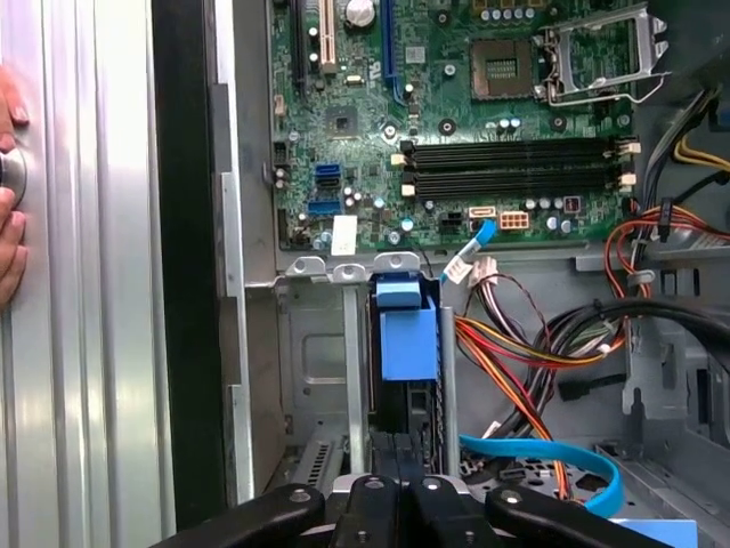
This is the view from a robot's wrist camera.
farther target (the point at (440, 496), the point at (175, 162)) ... the point at (175, 162)
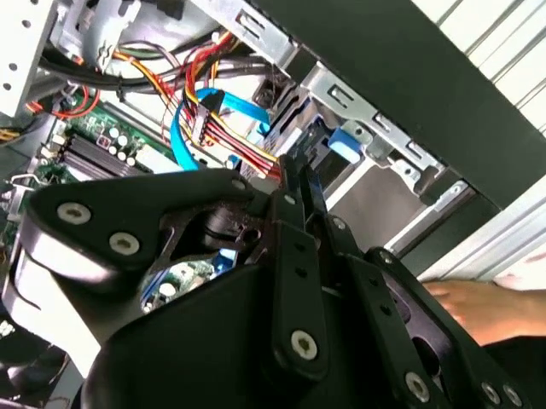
farther target (the point at (348, 101), the point at (490, 250)) ... the point at (490, 250)
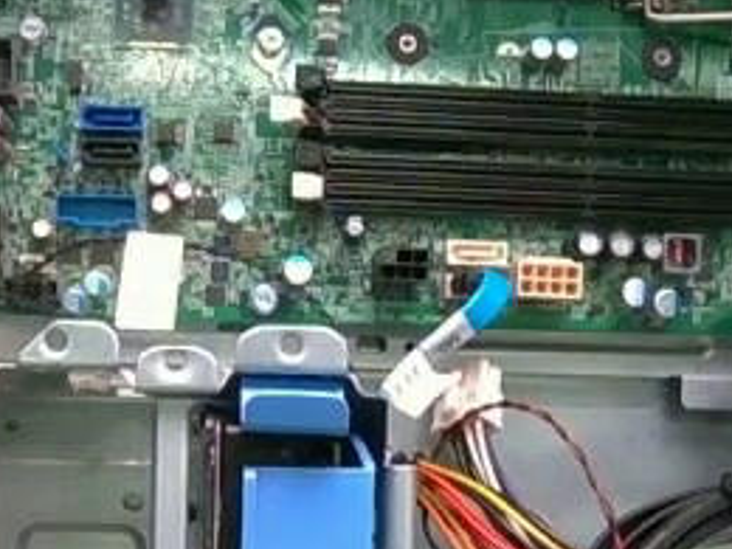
farther target (the point at (175, 409), the point at (592, 94)) ... the point at (592, 94)
